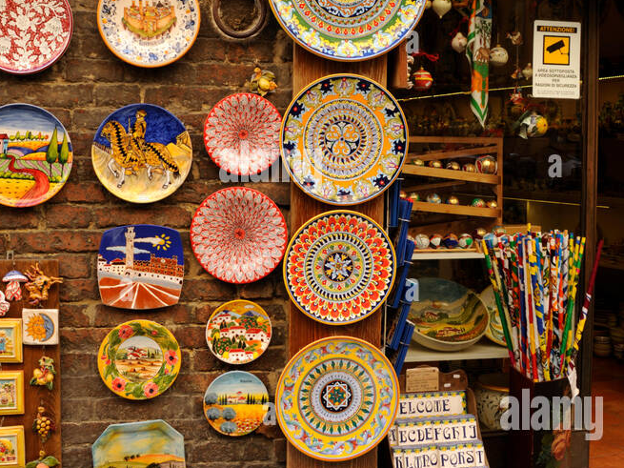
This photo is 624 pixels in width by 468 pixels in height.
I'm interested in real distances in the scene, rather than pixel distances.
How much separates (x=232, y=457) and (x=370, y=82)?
1.63m

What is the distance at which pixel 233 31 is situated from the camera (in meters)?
2.88

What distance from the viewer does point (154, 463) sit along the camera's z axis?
115 inches

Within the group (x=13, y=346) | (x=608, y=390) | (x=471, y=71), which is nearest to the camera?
(x=13, y=346)

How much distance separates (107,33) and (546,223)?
2.35 m

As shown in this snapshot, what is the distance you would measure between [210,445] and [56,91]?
1.54 meters

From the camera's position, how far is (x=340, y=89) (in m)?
2.95

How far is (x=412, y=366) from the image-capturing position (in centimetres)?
356

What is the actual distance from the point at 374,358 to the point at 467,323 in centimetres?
88

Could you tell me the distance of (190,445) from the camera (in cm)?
296

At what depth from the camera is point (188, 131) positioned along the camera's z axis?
9.41 ft

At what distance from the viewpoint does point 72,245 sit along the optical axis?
2.82m

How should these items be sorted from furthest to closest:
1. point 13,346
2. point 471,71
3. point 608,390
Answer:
1. point 608,390
2. point 471,71
3. point 13,346

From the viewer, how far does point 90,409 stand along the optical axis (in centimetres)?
287

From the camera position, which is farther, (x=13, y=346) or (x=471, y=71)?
(x=471, y=71)

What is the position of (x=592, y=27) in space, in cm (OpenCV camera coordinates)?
(142, -106, 376)

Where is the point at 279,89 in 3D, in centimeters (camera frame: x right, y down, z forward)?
(-14, -59, 294)

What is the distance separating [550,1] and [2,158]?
274 centimetres

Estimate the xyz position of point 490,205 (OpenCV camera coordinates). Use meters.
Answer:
(0.91, -0.15, 3.78)

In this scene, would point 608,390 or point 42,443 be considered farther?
point 608,390

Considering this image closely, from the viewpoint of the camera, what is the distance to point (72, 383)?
9.36 feet

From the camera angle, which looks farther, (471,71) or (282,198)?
(471,71)

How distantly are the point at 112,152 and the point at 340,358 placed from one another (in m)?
1.25
